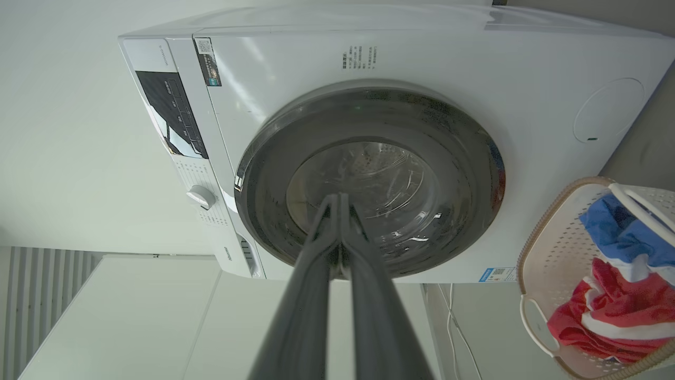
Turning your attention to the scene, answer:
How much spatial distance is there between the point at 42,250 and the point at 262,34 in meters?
2.06

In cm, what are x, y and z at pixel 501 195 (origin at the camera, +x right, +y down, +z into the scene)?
(28.8, 1.4, 44.5)

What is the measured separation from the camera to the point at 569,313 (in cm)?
43.9

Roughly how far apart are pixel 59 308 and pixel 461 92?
7.388ft

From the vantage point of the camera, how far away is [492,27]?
0.34m

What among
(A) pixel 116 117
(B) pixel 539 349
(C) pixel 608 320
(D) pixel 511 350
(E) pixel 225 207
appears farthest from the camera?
(A) pixel 116 117

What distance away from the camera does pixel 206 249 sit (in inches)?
62.49

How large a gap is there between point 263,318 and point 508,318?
3.575ft

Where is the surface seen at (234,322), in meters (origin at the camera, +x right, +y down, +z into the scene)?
(-0.515, 0.699, 1.335)

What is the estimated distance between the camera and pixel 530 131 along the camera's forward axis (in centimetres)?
42.1

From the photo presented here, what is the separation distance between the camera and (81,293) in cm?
145.6

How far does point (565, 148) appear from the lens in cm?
43.9

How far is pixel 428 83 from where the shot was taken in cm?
37.7

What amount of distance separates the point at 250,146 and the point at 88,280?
1874 millimetres

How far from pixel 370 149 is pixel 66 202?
5.665 ft

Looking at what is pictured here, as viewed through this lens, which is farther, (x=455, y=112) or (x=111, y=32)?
(x=111, y=32)

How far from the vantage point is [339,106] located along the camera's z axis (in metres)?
0.35

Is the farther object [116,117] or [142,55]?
[116,117]

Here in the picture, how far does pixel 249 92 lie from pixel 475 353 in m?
1.22

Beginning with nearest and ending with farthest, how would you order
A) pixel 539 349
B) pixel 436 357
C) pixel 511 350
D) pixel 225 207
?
pixel 225 207 < pixel 539 349 < pixel 511 350 < pixel 436 357

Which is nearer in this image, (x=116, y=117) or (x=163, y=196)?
(x=116, y=117)

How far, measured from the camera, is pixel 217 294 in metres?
1.45

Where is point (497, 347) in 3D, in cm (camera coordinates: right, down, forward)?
(55.0, 54.0, 85.5)
